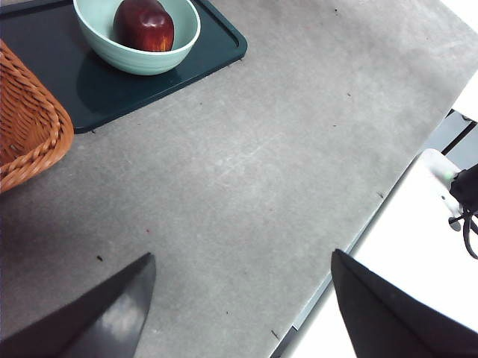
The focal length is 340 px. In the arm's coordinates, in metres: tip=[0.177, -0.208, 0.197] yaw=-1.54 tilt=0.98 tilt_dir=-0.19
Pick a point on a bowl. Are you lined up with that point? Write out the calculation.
Bowl: at (95, 14)
Where the gripper would land if lowered vertically: (176, 339)
Error right in the picture: about -0.124 m
Error up in the picture: about 0.296 m
Picture right, in the arm's axes = (cos(yaw), sin(yaw)) = (cos(-1.54), sin(-1.54)) = (0.031, -1.000)
Picture up, in the arm's axes = (-sin(yaw), cos(yaw)) = (1.000, 0.031)
Move = error right * picture right + error up * picture up = -0.124 * (0.031, -1.000) + 0.296 * (1.000, 0.031) = (0.292, 0.133) m
Target = tip + move = (0.177, -0.208) + (0.292, 0.133) = (0.469, -0.075) m
Distance to move = sqrt(0.292^2 + 0.133^2) = 0.321 m
Lined up (within 0.02 m)? 0.321 >= 0.02, so no
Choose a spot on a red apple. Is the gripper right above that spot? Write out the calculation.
Red apple: at (143, 26)
Where the gripper would land if lowered vertically: (176, 339)
Error right in the picture: about -0.071 m
Error up in the picture: about 0.262 m
Picture right, in the arm's axes = (cos(yaw), sin(yaw)) = (cos(-1.54), sin(-1.54)) = (0.031, -1.000)
Picture up, in the arm's axes = (-sin(yaw), cos(yaw)) = (1.000, 0.031)
Move = error right * picture right + error up * picture up = -0.071 * (0.031, -1.000) + 0.262 * (1.000, 0.031) = (0.260, 0.079) m
Target = tip + move = (0.177, -0.208) + (0.260, 0.079) = (0.437, -0.129) m
Distance to move = sqrt(0.260^2 + 0.079^2) = 0.272 m
Lined up (within 0.02 m)? 0.272 >= 0.02, so no
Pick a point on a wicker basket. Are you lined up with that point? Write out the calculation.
Wicker basket: at (35, 123)
Where the gripper would land if lowered vertically: (176, 339)
Error right in the picture: about -0.129 m
Error up in the picture: about 0.135 m
Picture right, in the arm's axes = (cos(yaw), sin(yaw)) = (cos(-1.54), sin(-1.54)) = (0.031, -1.000)
Picture up, in the arm's axes = (-sin(yaw), cos(yaw)) = (1.000, 0.031)
Move = error right * picture right + error up * picture up = -0.129 * (0.031, -1.000) + 0.135 * (1.000, 0.031) = (0.131, 0.133) m
Target = tip + move = (0.177, -0.208) + (0.131, 0.133) = (0.308, -0.075) m
Distance to move = sqrt(0.131^2 + 0.133^2) = 0.187 m
Lined up (within 0.02 m)? 0.187 >= 0.02, so no
